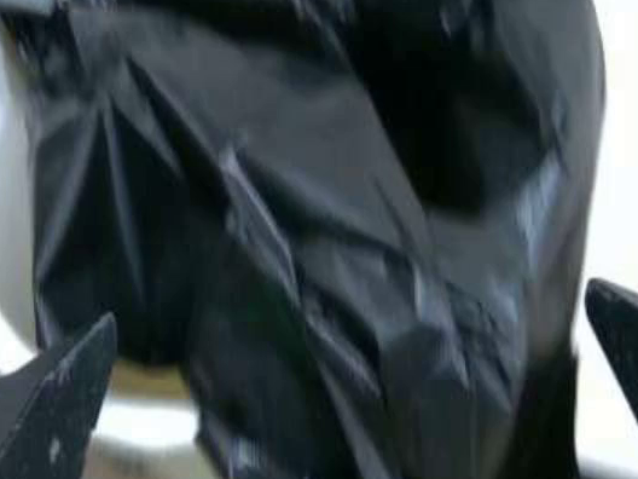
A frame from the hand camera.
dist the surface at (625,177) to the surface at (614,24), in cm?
10.3 cm

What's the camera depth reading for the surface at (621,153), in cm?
50.9 cm

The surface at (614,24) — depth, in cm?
47.1 cm

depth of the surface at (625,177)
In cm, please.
51.7 cm

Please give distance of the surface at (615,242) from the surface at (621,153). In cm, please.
6.7 cm

